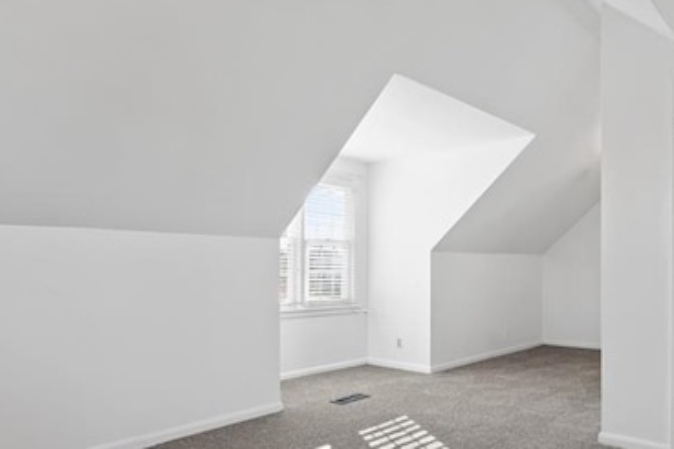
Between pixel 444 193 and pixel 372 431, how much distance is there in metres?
2.85

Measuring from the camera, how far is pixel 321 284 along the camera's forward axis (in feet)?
19.8

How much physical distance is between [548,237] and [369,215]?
2738 millimetres

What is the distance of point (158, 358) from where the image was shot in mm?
3686

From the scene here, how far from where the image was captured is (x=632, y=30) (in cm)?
338

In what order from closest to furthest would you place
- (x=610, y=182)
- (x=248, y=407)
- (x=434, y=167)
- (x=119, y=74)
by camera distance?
(x=119, y=74) → (x=610, y=182) → (x=248, y=407) → (x=434, y=167)

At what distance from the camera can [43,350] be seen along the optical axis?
3197mm

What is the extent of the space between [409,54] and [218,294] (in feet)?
6.75

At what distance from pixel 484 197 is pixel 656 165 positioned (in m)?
2.42

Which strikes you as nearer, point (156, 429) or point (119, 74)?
point (119, 74)

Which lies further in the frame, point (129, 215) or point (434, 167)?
point (434, 167)

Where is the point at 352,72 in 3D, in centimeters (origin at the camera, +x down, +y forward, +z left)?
(-92, 357, -11)

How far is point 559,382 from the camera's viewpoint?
5.24 m

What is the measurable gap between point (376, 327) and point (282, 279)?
1.32m

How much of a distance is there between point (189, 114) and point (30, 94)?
2.51ft

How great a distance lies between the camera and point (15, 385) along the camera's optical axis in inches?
121

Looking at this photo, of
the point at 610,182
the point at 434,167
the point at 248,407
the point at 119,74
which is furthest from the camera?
the point at 434,167

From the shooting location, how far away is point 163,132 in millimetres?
3199

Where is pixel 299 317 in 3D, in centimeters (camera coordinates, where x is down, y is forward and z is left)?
(95, 576, 37)

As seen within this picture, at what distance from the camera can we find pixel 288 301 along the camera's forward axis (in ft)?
18.9

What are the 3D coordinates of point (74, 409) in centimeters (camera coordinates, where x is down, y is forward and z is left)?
(105, 329, 148)

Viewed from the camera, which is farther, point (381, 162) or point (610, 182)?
point (381, 162)

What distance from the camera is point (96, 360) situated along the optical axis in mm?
3406
